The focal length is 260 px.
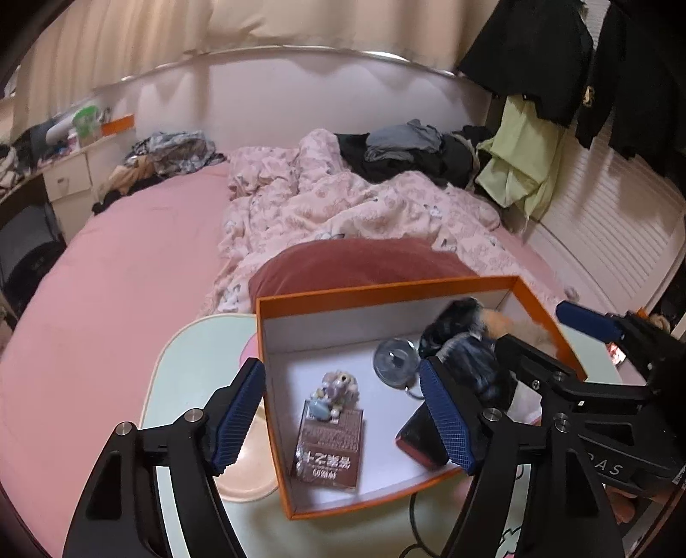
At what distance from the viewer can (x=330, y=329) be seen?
7.90 inches

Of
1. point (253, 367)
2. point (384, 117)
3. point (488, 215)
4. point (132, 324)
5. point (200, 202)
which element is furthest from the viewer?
point (384, 117)

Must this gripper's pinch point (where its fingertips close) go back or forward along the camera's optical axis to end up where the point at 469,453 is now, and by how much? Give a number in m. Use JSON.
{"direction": "back", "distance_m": 0.073}

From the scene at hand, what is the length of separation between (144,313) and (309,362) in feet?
1.52

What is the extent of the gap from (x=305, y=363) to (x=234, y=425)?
13.4cm

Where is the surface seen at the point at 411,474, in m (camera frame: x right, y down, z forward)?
(0.048, 0.129, 0.148)

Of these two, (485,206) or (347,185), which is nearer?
(347,185)

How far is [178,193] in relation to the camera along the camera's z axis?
0.83 metres

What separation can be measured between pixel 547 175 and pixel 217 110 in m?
1.39

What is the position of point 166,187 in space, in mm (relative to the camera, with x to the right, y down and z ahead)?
(-731, -425, 873)

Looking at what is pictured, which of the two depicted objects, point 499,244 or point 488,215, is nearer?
point 499,244

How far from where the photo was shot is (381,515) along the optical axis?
0.423 feet

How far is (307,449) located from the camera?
0.14 m

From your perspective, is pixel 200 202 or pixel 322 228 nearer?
pixel 322 228

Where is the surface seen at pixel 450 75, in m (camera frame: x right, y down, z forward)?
(0.508, -0.997, 0.862)

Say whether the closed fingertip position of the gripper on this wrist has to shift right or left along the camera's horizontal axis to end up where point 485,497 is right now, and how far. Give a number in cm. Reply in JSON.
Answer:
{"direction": "right", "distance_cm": 3.3}

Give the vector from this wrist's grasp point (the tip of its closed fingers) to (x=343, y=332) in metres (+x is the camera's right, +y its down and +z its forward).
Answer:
(0.002, -0.001, 0.077)

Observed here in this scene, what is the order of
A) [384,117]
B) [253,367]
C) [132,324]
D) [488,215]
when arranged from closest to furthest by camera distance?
[253,367] → [132,324] → [488,215] → [384,117]

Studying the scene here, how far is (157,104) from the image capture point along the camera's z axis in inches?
31.05

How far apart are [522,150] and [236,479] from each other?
1.13 meters

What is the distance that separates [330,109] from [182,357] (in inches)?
45.50

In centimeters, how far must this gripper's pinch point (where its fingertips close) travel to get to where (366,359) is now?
9.1

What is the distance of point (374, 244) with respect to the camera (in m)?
0.31

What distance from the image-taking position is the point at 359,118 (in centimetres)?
101.3

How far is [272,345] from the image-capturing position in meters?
0.20

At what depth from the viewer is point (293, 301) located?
6.78 inches

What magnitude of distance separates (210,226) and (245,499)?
0.71 metres
